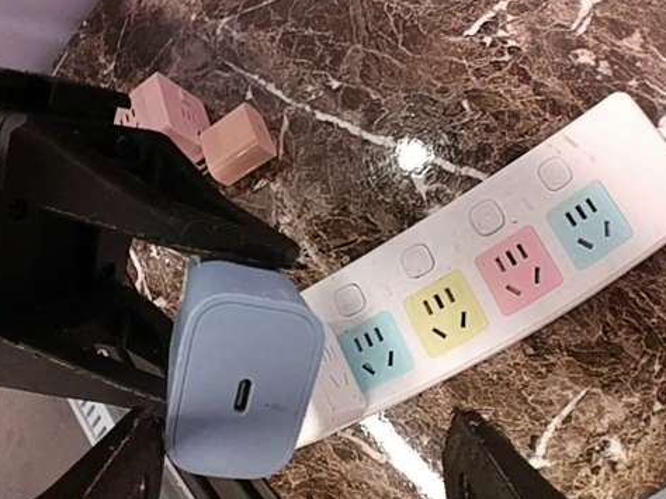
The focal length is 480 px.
(1) A vertical partition drawn in the image halfway between the plug @ (x=243, y=391) and the power strip @ (x=485, y=274) splits the picture in two. Which part holds the power strip @ (x=485, y=274): left or right?
Solution: right
(2) To put a marker next to the plug @ (x=243, y=391) on the side nearest the power strip @ (x=485, y=274), should it go on the left or right of the plug @ (x=243, y=391) in the photo?
Solution: right
